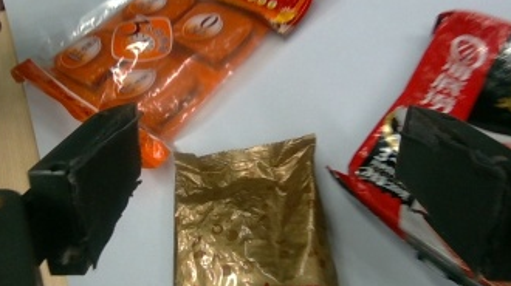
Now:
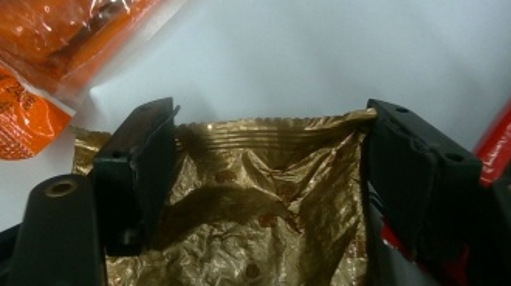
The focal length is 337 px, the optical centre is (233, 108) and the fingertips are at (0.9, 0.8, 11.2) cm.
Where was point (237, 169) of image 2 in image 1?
[255, 169]
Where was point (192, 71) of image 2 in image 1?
[227, 133]
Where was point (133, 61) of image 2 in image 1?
[197, 127]
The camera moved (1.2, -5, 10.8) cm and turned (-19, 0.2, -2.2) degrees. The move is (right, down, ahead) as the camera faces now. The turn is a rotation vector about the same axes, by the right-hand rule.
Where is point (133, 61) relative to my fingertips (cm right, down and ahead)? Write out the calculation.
Same point in image 1: (197, 127)
Lens distortion: small
Without the rotation = (197, 127) rotated by (19, -0.2, 2.2) degrees = (196, 11)
Disparity in x = 196 - 133 = 63 px
Pixels from centre = 196 - 233 = -37 px
Depth = (focal length * move right - pixels from centre * move ahead) / disparity = (337 * 1.2 - (-37) * 10.8) / 63 = (404.4 - (-399.6)) / 63 = 804 / 63 = 12.8 cm
Right of the camera = (x - centre x) * depth / focal length = (133 - 233) * 12.8 / 337 = -3.8 cm
Down from the camera = (y - centre y) * depth / focal length = (61 - 108) * 12.8 / 337 = -1.8 cm
Offset = (right, down, depth) - fingertips = (-3.8, -1.8, 12.8) - (0.9, 0.8, 11.2) = (-4.7, -2.6, 1.6) cm
Would the fingertips close on that exact spot? no
